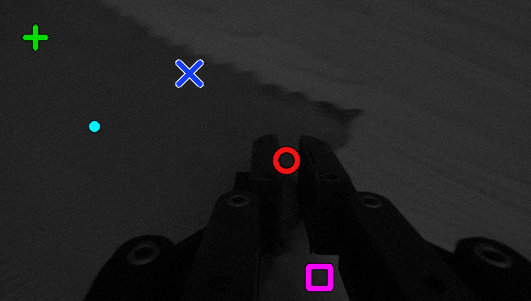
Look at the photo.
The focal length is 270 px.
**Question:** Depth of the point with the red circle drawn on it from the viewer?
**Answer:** Estimated at 4.0 inches.

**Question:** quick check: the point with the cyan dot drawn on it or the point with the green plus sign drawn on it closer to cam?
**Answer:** It looks like the point with the cyan dot drawn on it is nearer.

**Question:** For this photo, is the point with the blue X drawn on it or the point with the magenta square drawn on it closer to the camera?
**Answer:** The point with the magenta square drawn on it is closest.

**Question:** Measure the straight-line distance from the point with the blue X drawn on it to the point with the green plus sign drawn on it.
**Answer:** That's roughly 3.4 inches.

